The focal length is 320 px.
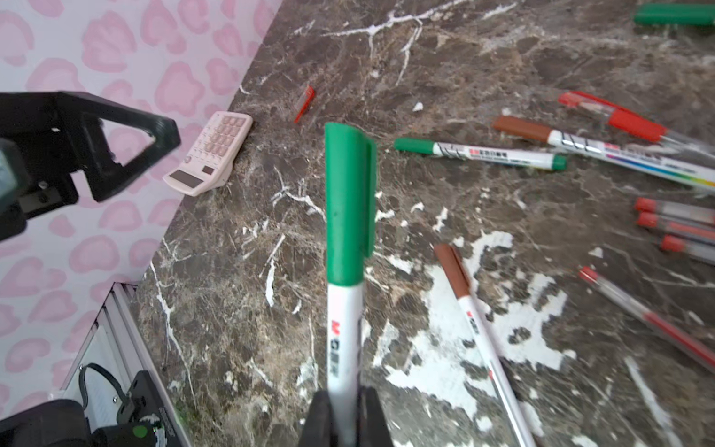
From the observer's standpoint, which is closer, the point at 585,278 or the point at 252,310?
the point at 585,278

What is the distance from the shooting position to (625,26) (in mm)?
239

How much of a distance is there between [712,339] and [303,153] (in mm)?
361

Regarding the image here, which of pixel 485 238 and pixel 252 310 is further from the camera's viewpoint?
pixel 252 310

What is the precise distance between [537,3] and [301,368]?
382 millimetres

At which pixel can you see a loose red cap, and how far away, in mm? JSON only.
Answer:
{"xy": [304, 104], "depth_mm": 416}

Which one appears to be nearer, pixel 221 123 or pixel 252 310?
pixel 252 310

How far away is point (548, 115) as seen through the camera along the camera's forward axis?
25.1 cm

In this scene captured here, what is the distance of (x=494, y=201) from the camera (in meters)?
0.256

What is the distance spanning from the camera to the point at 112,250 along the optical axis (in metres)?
0.555

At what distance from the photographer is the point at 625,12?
0.793 feet

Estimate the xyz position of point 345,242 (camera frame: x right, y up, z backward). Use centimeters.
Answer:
(-0.3, -0.5, -8.8)

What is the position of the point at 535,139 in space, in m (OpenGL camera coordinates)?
(0.135, 0.061, -0.247)

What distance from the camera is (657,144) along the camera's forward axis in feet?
0.692

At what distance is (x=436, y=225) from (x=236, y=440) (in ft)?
0.928

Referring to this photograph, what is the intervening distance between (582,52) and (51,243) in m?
0.731

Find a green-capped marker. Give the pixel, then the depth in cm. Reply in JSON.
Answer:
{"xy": [347, 324], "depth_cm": 9.1}

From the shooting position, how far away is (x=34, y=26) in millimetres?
395

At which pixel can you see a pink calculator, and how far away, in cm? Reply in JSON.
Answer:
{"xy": [211, 156], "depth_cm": 47.2}

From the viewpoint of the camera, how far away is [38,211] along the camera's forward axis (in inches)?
7.10
